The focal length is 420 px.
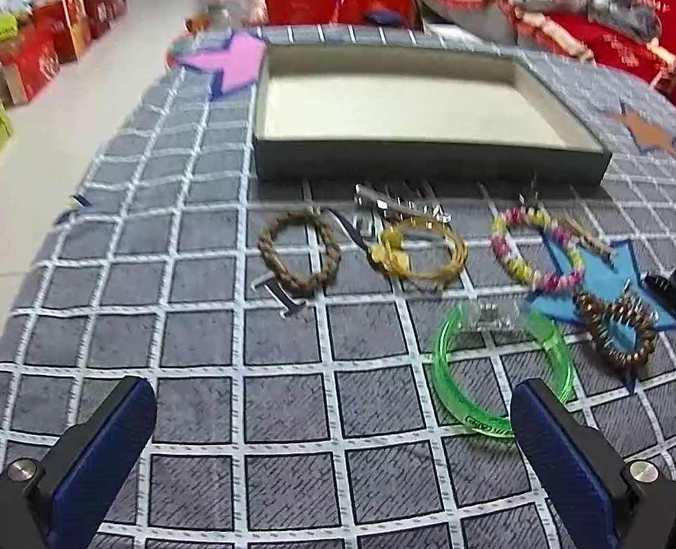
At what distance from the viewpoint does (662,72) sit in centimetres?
77.8

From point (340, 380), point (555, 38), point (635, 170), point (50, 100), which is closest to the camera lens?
point (340, 380)

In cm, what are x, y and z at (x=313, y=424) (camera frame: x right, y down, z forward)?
(-1.1, 6.7, 18.1)

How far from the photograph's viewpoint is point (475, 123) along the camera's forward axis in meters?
0.362

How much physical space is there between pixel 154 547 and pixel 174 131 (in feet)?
1.048

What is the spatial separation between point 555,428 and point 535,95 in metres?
0.428

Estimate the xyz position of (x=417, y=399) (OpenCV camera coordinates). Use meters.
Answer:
(0.037, 0.059, 0.192)

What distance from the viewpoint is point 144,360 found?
0.196 metres

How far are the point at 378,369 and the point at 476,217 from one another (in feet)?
0.448

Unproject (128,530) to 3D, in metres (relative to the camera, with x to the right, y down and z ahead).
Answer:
(-0.088, 0.109, 0.140)

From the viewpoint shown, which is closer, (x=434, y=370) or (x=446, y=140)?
(x=434, y=370)

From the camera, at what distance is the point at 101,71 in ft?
5.971

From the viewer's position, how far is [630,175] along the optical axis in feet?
1.115

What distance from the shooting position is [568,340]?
215 millimetres

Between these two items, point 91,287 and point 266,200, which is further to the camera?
point 266,200

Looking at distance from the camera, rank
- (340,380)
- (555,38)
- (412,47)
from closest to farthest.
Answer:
(340,380), (412,47), (555,38)

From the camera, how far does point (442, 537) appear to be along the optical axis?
14.7 cm

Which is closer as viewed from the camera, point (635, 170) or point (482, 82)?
point (635, 170)

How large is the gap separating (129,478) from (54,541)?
120 millimetres

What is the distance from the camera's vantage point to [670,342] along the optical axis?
0.696 feet

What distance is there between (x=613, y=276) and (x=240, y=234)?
0.252 meters

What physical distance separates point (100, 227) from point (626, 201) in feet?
1.382

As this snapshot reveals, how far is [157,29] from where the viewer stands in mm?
2285
